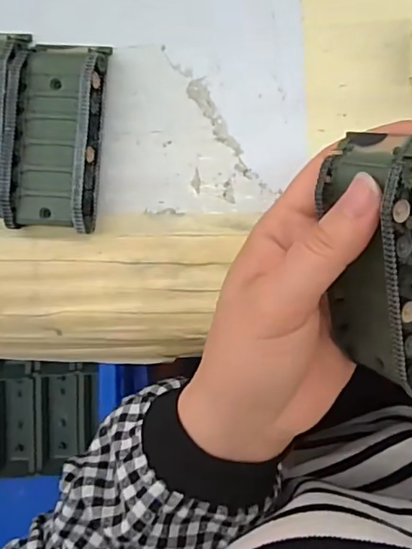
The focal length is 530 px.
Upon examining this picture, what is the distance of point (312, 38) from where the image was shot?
257mm

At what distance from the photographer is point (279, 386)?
0.203m

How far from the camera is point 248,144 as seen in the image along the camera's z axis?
268 millimetres

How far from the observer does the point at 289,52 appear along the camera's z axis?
0.261 meters

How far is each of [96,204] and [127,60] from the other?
0.078m

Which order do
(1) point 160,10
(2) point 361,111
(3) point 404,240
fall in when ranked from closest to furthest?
(3) point 404,240 < (2) point 361,111 < (1) point 160,10

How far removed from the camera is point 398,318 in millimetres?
179

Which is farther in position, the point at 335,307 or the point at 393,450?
the point at 393,450

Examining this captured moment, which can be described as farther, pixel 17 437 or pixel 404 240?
pixel 17 437

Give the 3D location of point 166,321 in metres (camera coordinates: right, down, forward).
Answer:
(-0.018, 0.022, 0.277)

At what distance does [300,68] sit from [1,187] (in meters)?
0.162

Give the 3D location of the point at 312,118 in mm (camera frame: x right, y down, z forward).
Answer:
(55, -80, 259)

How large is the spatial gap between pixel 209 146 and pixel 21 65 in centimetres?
10.3

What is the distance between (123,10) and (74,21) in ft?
0.090

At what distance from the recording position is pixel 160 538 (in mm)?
248

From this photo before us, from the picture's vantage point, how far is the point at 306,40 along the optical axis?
0.258 metres

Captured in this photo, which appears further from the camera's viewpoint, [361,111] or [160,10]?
[160,10]

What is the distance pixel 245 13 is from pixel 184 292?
0.484 feet

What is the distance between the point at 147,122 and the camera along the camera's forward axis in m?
0.283

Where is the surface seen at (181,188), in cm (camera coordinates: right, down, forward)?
(-1.1, -4.6, 27.9)

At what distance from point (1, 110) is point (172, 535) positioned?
219mm

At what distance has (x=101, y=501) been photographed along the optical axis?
25.9 centimetres

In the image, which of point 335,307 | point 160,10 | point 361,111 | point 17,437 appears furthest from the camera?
point 17,437
